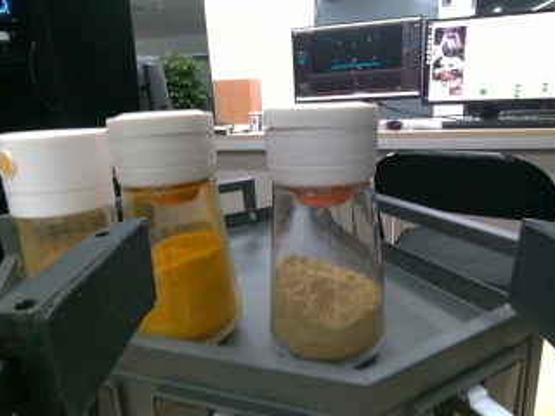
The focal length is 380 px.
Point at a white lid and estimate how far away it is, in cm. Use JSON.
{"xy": [52, 162], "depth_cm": 21.2}
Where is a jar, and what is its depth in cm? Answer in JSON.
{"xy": [328, 319], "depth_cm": 19.9}
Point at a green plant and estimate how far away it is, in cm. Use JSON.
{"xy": [188, 91], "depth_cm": 395.0}
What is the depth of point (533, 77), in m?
1.501
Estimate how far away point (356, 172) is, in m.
0.193
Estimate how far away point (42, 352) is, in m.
0.059
